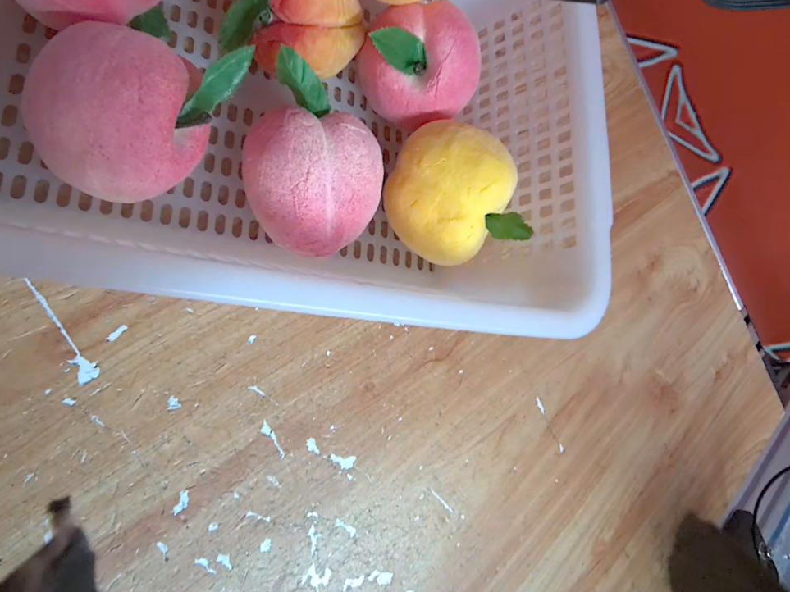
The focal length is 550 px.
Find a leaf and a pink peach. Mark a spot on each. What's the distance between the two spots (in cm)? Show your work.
Leaf: at (222, 79), depth ≈ 24.9 cm
Pink peach: at (414, 99), depth ≈ 32.3 cm
Gap in the image plane ≈ 9.4 cm
Depth gap = 32.3 - 24.9 = 7.4 cm
Total distance = sqrt(gap in the image plane^2 + depth gap^2) = sqrt(9.4^2 + 7.4^2) = 12.0 cm
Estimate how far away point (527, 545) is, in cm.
36.7
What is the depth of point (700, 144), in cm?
61.1
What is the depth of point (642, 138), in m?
0.53
